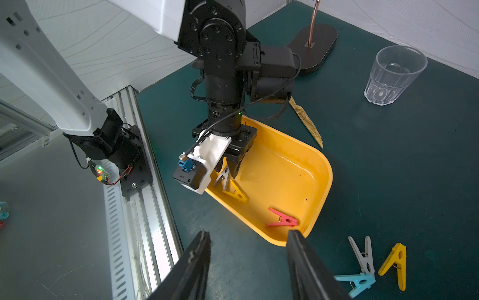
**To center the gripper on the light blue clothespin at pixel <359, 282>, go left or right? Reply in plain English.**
Should be right.

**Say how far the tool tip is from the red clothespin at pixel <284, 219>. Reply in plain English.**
24.0 centimeters in a straight line.

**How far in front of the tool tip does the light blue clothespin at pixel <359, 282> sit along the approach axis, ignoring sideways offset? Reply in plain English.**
About 8.1 centimeters.

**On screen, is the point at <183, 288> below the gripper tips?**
Yes.

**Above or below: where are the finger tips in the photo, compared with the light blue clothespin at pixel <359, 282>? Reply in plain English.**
The finger tips appear above the light blue clothespin at pixel <359, 282> in the photo.

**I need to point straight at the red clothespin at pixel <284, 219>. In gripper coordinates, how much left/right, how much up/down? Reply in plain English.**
Go 7.3 centimeters to the right and 16.1 centimeters down.

